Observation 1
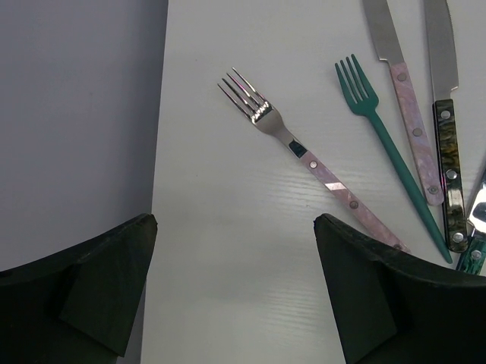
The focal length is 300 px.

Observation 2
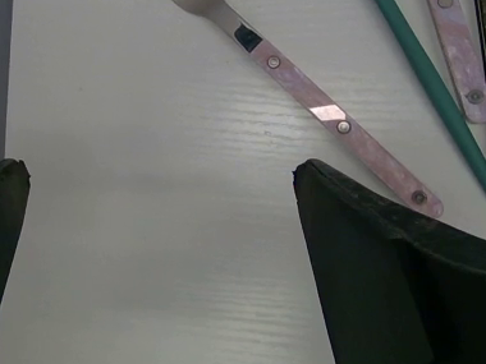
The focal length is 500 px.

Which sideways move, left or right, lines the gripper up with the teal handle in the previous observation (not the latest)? right
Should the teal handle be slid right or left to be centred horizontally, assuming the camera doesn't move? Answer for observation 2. left
